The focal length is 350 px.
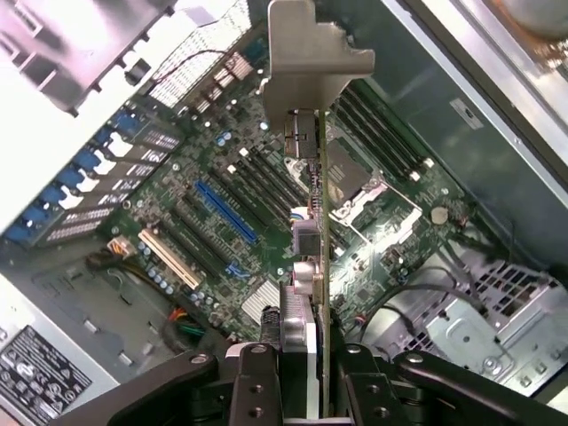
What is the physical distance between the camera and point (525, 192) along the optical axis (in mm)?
277

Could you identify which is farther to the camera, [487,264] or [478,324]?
[487,264]

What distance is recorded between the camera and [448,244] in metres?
0.399

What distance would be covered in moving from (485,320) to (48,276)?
401 millimetres

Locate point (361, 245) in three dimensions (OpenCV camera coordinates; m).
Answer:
(0.088, 0.032, 0.391)

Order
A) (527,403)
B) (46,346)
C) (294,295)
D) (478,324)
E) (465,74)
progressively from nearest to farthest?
(527,403), (294,295), (465,74), (46,346), (478,324)

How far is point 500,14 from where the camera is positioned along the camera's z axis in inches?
15.56

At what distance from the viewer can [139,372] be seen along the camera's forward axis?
0.283 metres

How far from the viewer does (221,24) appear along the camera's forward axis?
0.283 meters

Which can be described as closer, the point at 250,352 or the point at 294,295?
the point at 250,352

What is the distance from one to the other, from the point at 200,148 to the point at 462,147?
0.866ft

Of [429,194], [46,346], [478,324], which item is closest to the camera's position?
[46,346]

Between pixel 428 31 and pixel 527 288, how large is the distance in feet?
0.855

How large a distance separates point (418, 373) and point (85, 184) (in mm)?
282

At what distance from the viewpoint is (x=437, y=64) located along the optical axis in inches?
9.32

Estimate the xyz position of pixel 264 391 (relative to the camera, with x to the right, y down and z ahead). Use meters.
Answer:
(-0.005, 0.042, 0.083)

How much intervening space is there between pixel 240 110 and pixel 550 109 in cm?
35.5

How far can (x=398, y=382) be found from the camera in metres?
0.098

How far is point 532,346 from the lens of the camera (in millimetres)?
319

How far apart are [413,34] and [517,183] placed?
0.146 metres

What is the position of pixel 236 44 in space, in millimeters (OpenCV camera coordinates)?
(-46, -169, 340)

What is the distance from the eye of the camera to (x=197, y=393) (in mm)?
94

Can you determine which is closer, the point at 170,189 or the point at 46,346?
the point at 46,346
